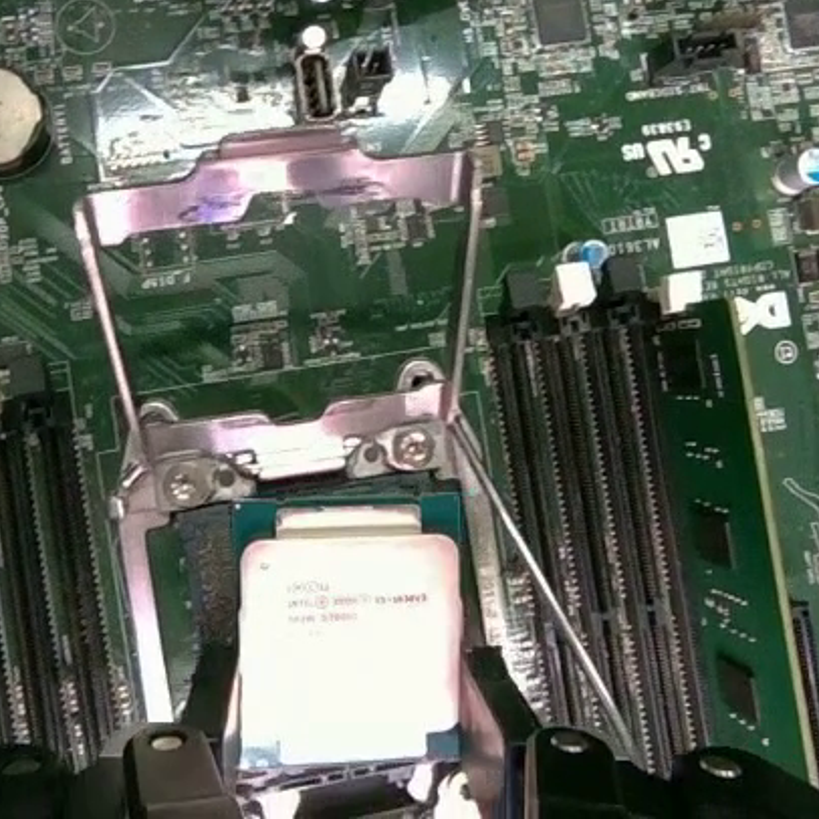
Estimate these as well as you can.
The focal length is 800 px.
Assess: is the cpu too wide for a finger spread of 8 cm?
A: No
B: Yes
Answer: A
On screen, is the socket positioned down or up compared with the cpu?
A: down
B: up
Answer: B
